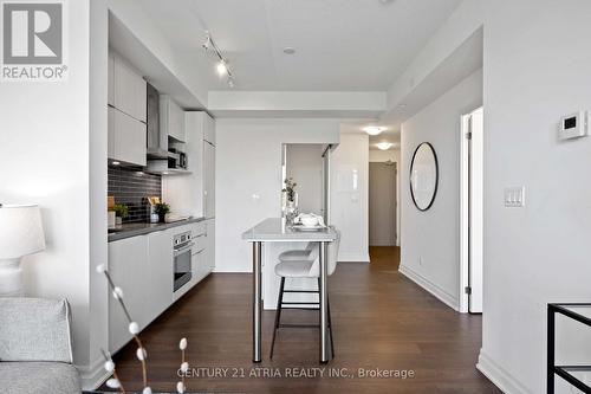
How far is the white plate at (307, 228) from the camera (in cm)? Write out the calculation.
Edge pixels: (292, 227), (325, 229)
Actual size: about 25.8 cm
Apparent size = sqrt((325 - 292)^2 + (229 - 227)^2) = 33 px
Focal length: about 370 px
Depth = focal length * actual size / apparent size = 370 * 25.8 / 33 = 289.3 cm
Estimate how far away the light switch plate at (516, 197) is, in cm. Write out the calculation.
Edge pixels: (515, 186), (515, 207)
Actual size: about 12.4 cm
Apparent size = 207 - 186 = 21 px
Depth = focal length * actual size / apparent size = 370 * 12.4 / 21 = 218.5 cm
